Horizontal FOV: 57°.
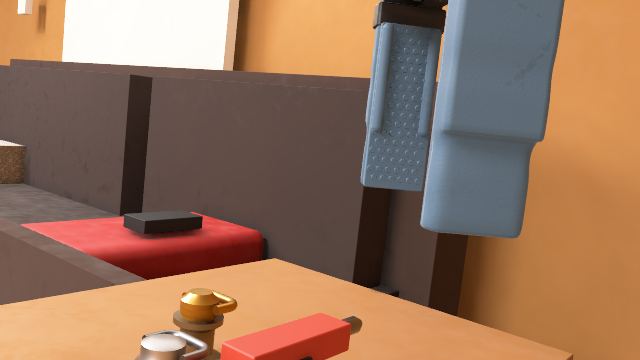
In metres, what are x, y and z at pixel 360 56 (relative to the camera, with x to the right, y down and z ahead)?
(0.127, -0.388, 1.850)

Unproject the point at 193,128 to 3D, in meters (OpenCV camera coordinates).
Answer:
(-0.361, -0.147, 1.682)

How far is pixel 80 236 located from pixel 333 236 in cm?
55.0

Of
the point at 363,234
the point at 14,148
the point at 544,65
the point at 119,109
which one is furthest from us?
the point at 14,148

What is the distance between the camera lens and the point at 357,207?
52.27 inches

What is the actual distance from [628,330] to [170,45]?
1792 mm

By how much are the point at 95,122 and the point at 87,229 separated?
812 millimetres

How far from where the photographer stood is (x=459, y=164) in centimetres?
16.6

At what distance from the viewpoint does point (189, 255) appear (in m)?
1.306

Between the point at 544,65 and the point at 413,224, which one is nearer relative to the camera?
the point at 544,65

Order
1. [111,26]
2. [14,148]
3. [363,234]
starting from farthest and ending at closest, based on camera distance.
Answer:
[111,26] → [14,148] → [363,234]

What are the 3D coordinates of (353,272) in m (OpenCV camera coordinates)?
(0.076, 0.210, 1.338)

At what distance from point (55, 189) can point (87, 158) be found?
25.1 centimetres

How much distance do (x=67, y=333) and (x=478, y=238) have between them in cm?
119.3

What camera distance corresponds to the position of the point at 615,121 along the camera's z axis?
4.575ft

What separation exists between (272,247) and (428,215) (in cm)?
134.3

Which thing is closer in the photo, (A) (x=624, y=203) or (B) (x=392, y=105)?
(B) (x=392, y=105)

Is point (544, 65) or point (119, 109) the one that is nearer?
point (544, 65)

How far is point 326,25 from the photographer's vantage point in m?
1.933

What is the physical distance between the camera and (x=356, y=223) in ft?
4.364

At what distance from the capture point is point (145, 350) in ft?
1.447

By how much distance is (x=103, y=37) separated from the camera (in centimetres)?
255.0

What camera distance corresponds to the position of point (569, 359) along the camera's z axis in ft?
2.483
